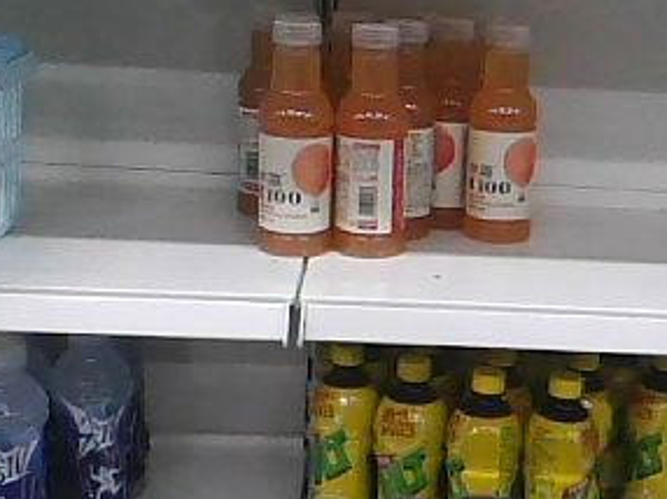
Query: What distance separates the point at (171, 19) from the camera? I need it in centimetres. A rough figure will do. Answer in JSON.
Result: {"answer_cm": 120}
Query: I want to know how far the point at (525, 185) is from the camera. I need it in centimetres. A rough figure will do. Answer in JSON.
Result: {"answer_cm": 107}
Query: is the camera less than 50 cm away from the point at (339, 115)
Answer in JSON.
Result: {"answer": false}
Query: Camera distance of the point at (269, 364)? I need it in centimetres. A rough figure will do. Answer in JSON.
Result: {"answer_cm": 132}
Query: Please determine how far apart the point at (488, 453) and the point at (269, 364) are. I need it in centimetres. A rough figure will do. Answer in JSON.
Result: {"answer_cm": 38}
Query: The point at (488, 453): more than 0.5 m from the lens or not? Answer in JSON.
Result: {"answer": true}
